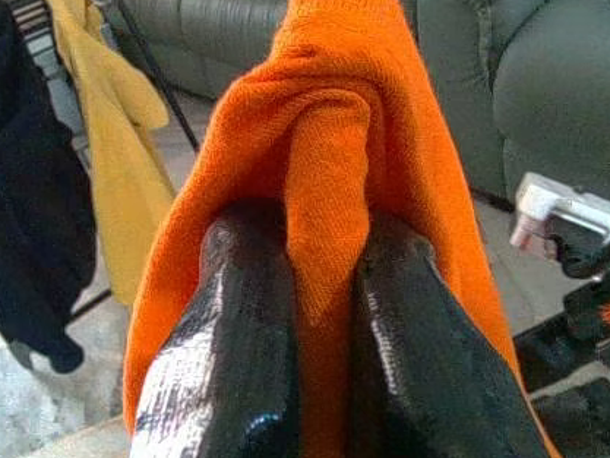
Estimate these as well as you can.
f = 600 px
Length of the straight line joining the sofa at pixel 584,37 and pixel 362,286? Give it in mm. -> around 1016 millimeters
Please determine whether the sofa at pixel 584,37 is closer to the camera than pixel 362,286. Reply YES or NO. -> NO
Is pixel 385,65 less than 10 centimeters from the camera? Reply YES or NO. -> YES
